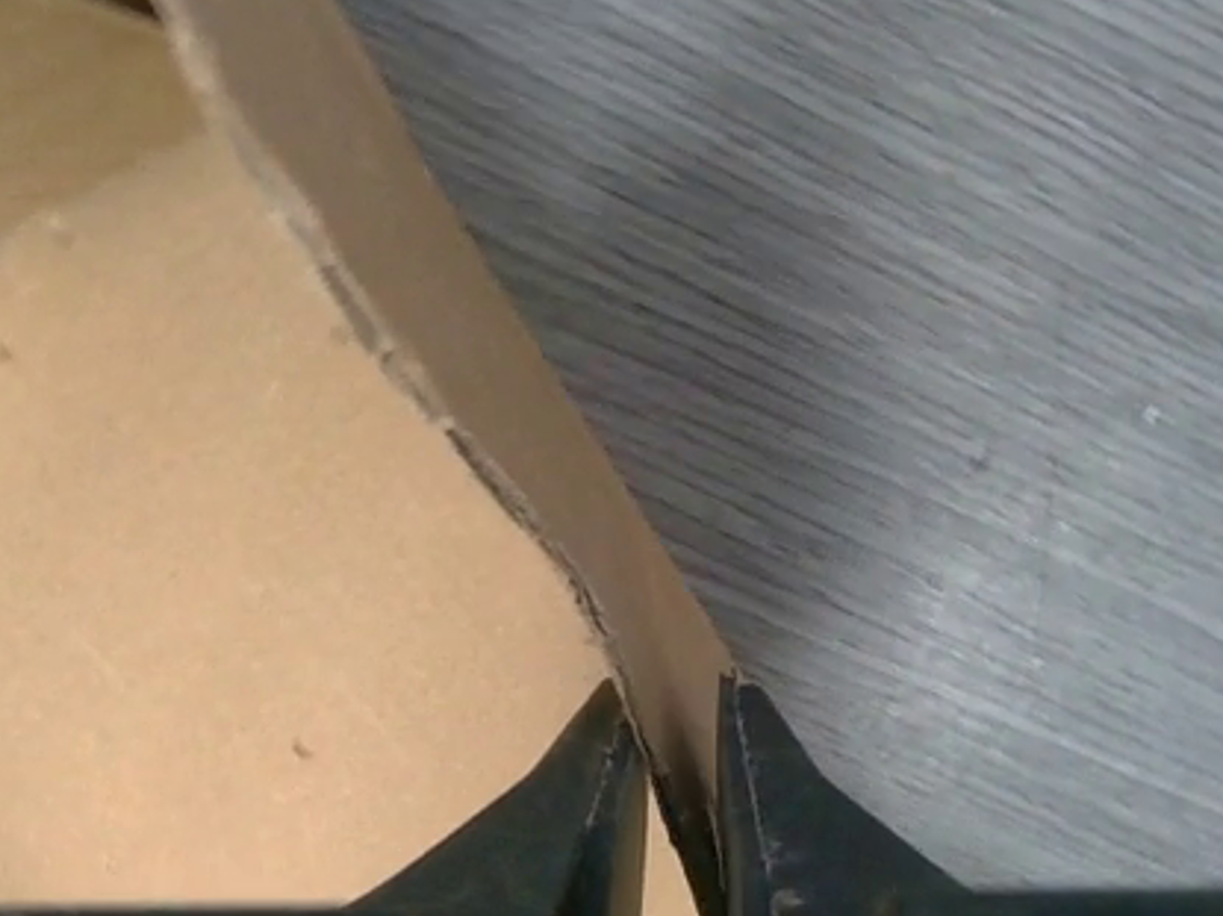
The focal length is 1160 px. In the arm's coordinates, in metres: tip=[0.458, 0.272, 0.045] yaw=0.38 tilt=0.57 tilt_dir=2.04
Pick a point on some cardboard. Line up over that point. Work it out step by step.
Cardboard: pixel (207, 546)
Going straight down, the gripper lands at: (681, 659)
Gap right in the picture ~ -0.073 m
Gap up in the picture ~ 0.012 m
Picture right, in the arm's axes = (cos(yaw), sin(yaw)) = (cos(0.38), sin(0.38)) = (0.929, 0.371)
Picture up, in the arm's axes = (-sin(yaw), cos(yaw)) = (-0.371, 0.929)
Move = gap right * picture right + gap up * picture up = -0.073 * (0.929, 0.371) + 0.012 * (-0.371, 0.929) = (-0.072, -0.016) m
New position = tip + move = (0.458, 0.272) + (-0.072, -0.016) = (0.386, 0.256) m
Distance to move = sqrt((-0.072)**2 + (-0.016)**2) = 0.074 m
Already lined up (within 0.02 m)? 0.074 >= 0.02, so no
